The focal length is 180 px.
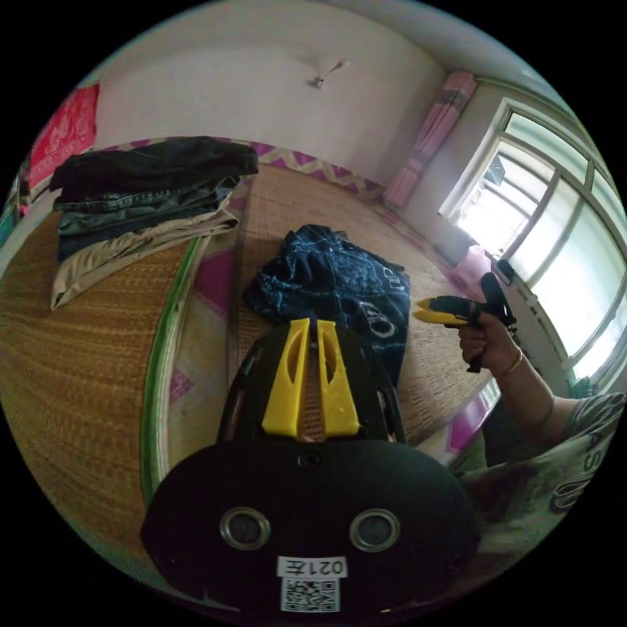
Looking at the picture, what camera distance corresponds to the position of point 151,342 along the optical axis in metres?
0.22

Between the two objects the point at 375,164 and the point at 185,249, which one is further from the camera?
the point at 375,164

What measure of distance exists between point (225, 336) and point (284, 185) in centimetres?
117.7

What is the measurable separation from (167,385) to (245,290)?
22.3cm

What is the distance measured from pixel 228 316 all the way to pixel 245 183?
948 millimetres

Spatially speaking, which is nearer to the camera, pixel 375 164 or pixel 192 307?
pixel 192 307

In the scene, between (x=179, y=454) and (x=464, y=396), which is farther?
(x=464, y=396)

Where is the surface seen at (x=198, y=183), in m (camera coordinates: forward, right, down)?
(0.306, -0.275, -0.320)

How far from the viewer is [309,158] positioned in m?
1.62

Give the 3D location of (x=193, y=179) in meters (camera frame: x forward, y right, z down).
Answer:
(0.295, -0.284, -0.326)

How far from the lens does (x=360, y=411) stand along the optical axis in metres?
0.07

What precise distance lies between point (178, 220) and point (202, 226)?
66mm

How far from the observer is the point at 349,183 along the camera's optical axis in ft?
6.30

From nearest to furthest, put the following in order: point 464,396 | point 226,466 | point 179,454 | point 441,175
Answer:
1. point 226,466
2. point 179,454
3. point 464,396
4. point 441,175

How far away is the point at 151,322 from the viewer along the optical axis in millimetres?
232

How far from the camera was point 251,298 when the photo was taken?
1.107ft

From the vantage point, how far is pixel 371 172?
183.7 cm

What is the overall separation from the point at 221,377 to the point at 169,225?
0.37 metres

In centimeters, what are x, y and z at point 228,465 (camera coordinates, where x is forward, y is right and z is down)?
(4.3, -2.7, 4.6)

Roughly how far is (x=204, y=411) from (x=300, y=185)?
1499mm

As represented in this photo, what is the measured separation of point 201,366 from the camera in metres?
0.26

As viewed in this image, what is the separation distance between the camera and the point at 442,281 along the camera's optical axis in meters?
0.93

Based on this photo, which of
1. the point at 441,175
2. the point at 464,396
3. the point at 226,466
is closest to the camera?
the point at 226,466
